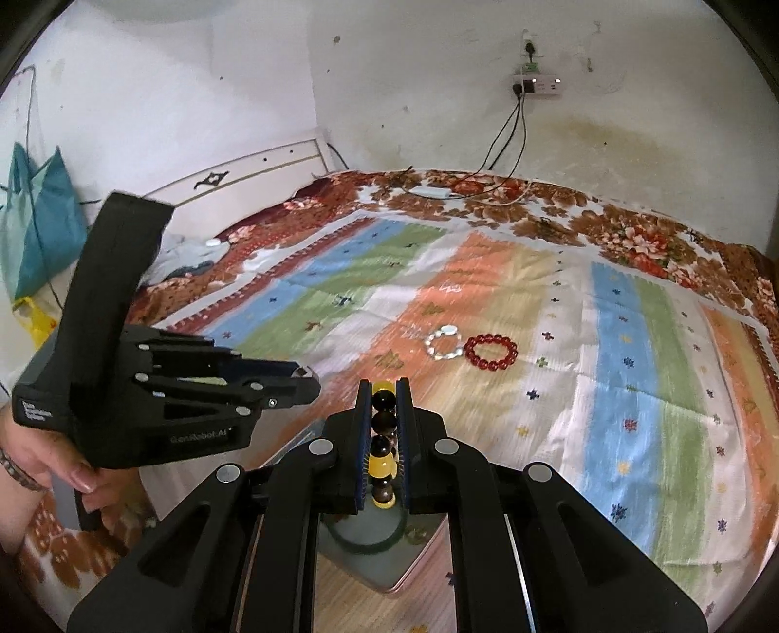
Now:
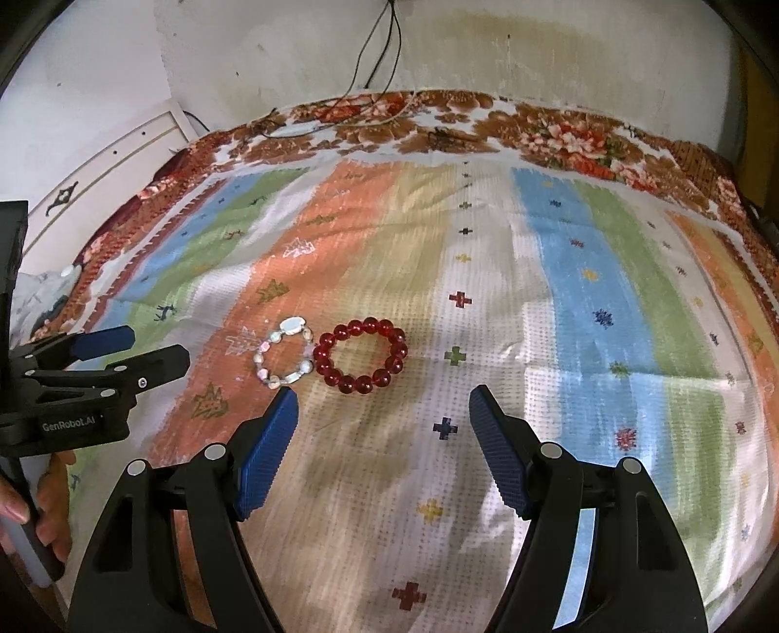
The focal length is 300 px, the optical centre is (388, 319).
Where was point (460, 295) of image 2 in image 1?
[548, 334]
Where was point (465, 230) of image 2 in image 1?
[555, 299]
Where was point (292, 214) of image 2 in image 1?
[440, 263]
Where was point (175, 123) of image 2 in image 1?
[318, 152]
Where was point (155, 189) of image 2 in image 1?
[301, 204]
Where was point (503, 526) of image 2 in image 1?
[558, 445]
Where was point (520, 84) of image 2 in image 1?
[609, 186]
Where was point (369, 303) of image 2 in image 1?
[497, 327]
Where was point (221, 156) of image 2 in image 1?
[364, 195]
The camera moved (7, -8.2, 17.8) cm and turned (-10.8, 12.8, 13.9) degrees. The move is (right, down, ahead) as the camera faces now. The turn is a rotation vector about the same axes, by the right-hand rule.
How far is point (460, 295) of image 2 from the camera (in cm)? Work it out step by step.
Same point in image 1: (548, 334)
Lens distortion: too large to triangulate
Depth by eye ≈ 26.2 cm
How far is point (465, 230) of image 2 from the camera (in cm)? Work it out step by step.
Same point in image 1: (555, 299)
Lens distortion: too large to triangulate
Depth by eye ≈ 33.0 cm
